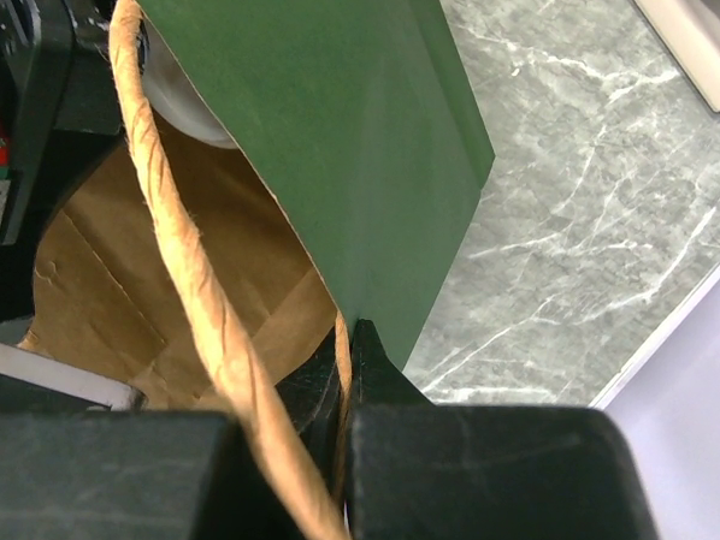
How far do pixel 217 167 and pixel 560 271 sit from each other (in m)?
0.304

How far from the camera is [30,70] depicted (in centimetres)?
8.3

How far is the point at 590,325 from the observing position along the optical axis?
1.420 ft

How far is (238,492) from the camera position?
38mm

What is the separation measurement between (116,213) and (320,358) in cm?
17.0

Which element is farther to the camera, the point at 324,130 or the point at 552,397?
the point at 552,397

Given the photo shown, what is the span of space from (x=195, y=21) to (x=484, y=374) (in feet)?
1.326

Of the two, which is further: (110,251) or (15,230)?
(110,251)

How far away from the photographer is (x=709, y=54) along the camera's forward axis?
0.360 metres

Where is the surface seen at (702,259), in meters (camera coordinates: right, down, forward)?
(0.316, -0.010, 0.424)

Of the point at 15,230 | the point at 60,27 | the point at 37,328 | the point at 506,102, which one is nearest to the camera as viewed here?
the point at 60,27

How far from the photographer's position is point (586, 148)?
396mm

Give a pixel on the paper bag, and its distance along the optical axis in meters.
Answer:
(340, 140), 0.130 meters

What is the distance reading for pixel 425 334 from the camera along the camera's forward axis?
0.427 metres

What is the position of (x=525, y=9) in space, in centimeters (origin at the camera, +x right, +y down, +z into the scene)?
(13.2, -20.8, 37.0)

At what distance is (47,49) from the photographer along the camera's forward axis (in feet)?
0.271

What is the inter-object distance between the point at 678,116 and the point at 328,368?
17.04 inches

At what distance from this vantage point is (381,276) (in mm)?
153
